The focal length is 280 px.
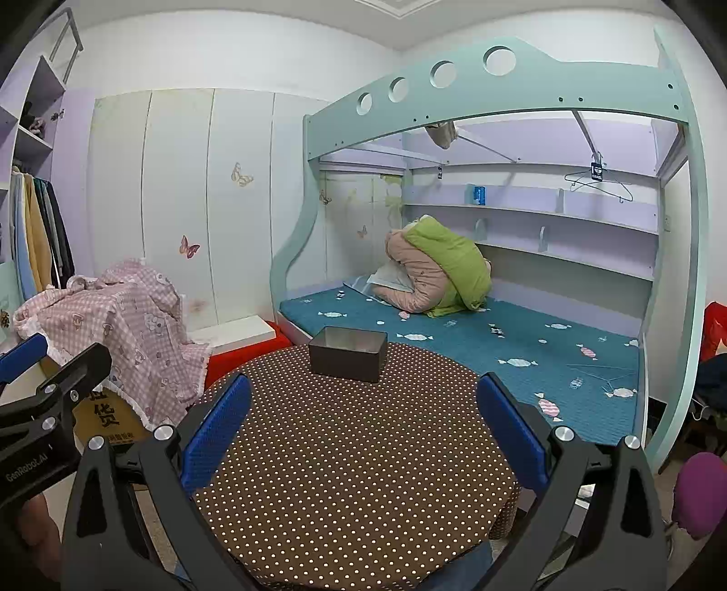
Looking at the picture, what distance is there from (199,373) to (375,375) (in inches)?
42.72

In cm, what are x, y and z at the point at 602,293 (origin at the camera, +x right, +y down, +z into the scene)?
(138.1, -1.5, 117.6)

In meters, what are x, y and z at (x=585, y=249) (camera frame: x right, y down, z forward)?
(1.259, -0.266, 1.199)

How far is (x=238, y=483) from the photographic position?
0.943ft

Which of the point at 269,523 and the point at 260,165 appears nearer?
the point at 269,523

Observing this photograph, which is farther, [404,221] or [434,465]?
[404,221]

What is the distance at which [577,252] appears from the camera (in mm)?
1249

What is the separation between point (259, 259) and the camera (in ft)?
5.435

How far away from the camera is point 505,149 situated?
146.7cm

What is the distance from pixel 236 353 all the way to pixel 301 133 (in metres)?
1.416

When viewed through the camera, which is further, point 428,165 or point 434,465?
point 428,165

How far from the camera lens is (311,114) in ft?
5.206

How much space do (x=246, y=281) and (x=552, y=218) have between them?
189.7 centimetres

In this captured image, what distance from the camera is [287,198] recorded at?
1666 mm

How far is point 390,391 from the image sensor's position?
504 mm

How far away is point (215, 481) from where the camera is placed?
0.281 meters

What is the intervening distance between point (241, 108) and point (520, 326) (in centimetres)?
207.0

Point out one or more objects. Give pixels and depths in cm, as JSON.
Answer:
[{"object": "bed", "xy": [477, 346], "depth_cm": 121.2}]
